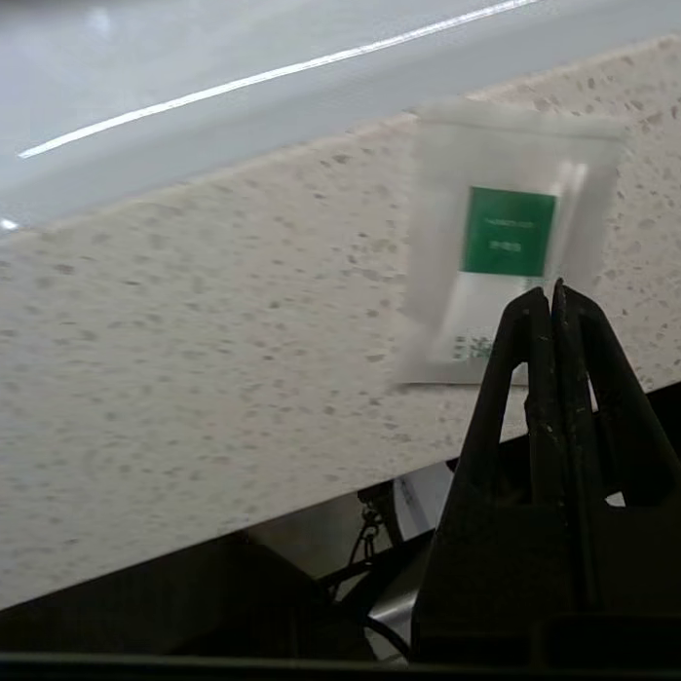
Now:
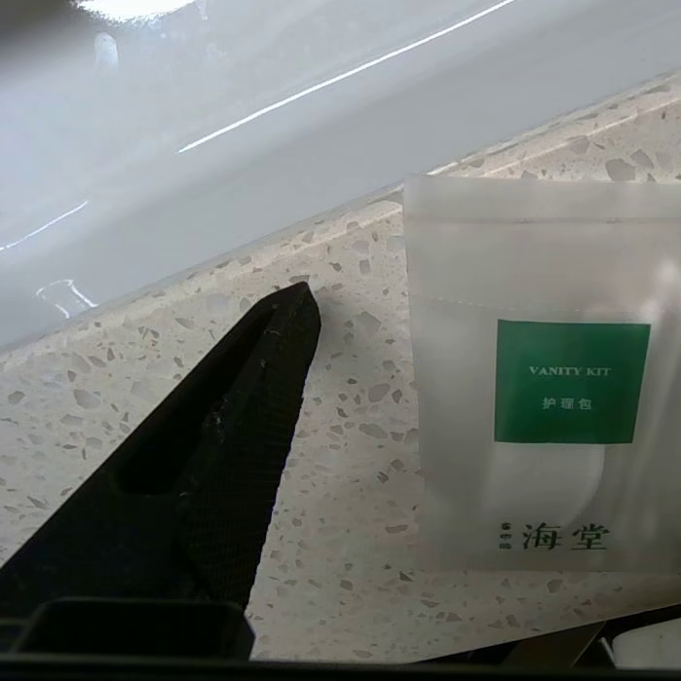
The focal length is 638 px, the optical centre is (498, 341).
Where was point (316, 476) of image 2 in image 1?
[324, 312]
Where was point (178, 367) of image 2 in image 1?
[238, 218]
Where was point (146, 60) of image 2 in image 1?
[135, 33]
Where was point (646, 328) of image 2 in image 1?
[553, 198]
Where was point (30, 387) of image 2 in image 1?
[115, 230]
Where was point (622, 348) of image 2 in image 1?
[539, 210]
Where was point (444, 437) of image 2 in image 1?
[423, 277]
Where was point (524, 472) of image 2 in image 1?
[472, 305]
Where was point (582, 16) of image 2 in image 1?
[485, 44]
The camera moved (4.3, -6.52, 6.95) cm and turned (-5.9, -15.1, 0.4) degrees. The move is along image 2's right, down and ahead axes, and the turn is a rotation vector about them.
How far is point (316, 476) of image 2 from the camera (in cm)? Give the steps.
In image 1: (324, 312)
Lens distortion: small
Without the rotation = (324, 312) rotated by (5.9, 15.1, -0.4) degrees = (495, 248)
Shift in y = 248 - 476 = -228 px
Pixels from centre = 248 - 341 = -93 px
Depth = (focal length * move down - pixels from centre * move ahead) / shift = (638 * (-6.52) - (-93) * 6.95) / (-228) = (-4159.76 - (-646.35)) / (-228) = -3513.41 / (-228) = 15.4 cm
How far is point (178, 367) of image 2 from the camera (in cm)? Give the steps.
In image 1: (238, 218)
Lens distortion: small
Without the rotation = (238, 218) rotated by (5.9, 15.1, -0.4) degrees = (414, 160)
Shift in x = 414 - 178 = 236 px
Pixels from centre = 414 - 498 = -84 px
Depth = (focal length * move right - pixels from centre * move ahead) / shift = (638 * 4.3 - (-84) * 6.95) / 236 = (2743.4 - (-583.8)) / 236 = 3327.2 / 236 = 14.1 cm
